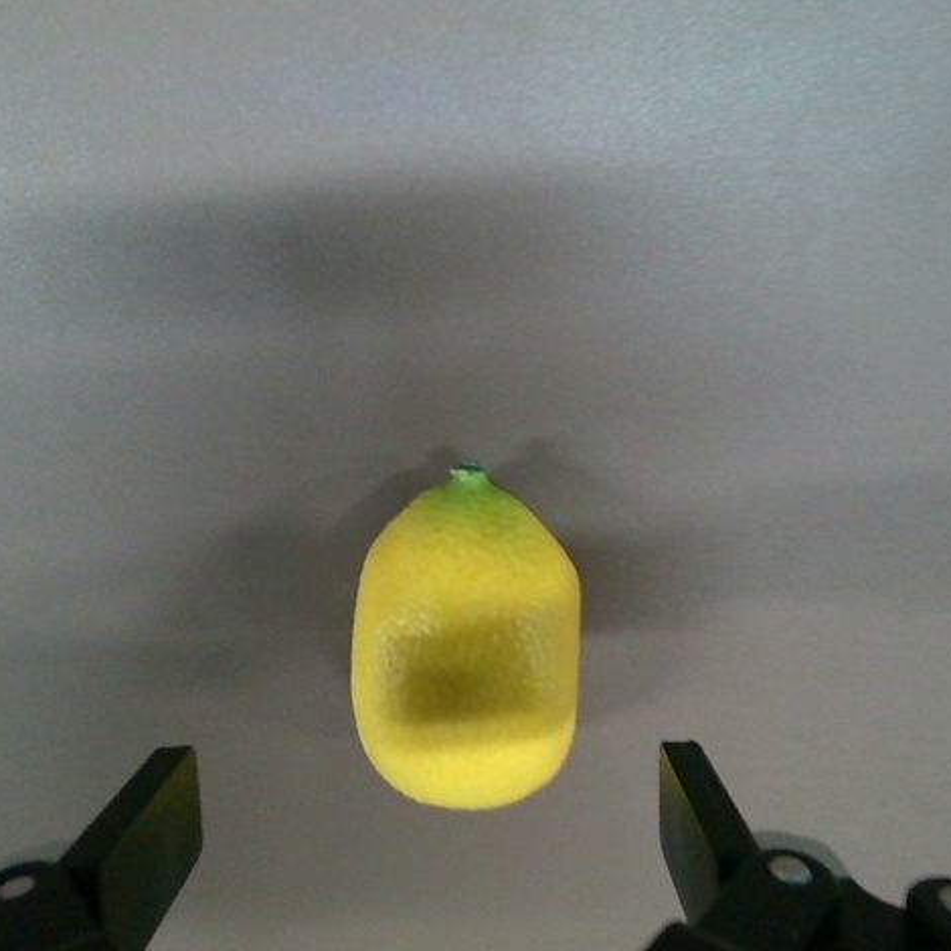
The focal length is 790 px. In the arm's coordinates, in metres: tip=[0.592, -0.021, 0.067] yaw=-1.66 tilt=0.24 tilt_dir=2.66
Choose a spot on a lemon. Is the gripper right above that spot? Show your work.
Lemon: at (466, 628)
Spot straight below the gripper: (442, 698)
Error right in the image ~ 0.006 m
Error up in the image ~ 0.017 m
Image right, in the arm's axes = (cos(yaw), sin(yaw)) = (cos(-1.66), sin(-1.66)) = (-0.089, -0.996)
Image up, in the arm's axes = (-sin(yaw), cos(yaw)) = (0.996, -0.089)
Move = error right * image right + error up * image up = 0.006 * (-0.089, -0.996) + 0.017 * (0.996, -0.089) = (0.016, -0.007) m
Target = tip + move = (0.592, -0.021) + (0.016, -0.007) = (0.608, -0.028) m
Distance to move = sqrt(0.016**2 + (-0.007)**2) = 0.017 m
Lined up (within 0.02 m)? 0.017 < 0.02, so yes
